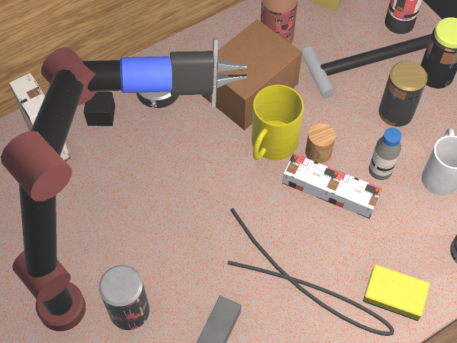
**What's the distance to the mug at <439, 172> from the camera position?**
1.27 meters

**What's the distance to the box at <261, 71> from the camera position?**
1.34 meters

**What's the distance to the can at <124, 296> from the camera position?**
1.10 meters

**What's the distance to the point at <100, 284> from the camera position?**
1.11 meters

